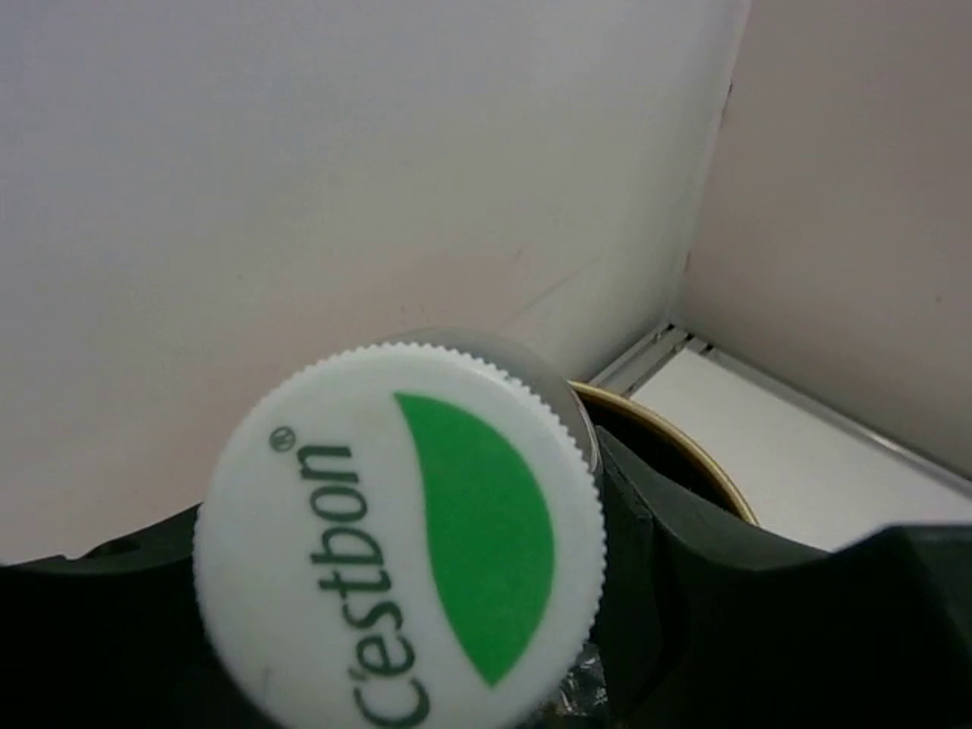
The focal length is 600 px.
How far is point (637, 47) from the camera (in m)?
0.508
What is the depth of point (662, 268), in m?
0.762
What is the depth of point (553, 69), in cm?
44.6
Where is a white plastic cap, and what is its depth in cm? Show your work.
Pixel: (403, 532)
Edges: (196, 530), (603, 530)
Size in the image = 603 − 196 = 407 px
Real size ≈ 4.6 cm
Distance = focal length × real size ÷ size in the image = 600 × 4.6 ÷ 407 = 6.8 cm
